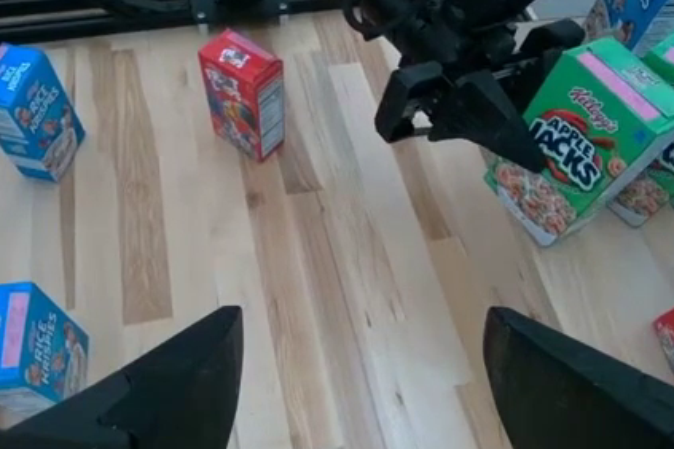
The blue box @ (23, 349) never gets reached by a sideways scan starting at the image centre if the scan goes which way, left or right? Answer: right
With x growing to the right, is centre_x minus the blue box @ (23, 349)'s x greater than zero? Answer: yes
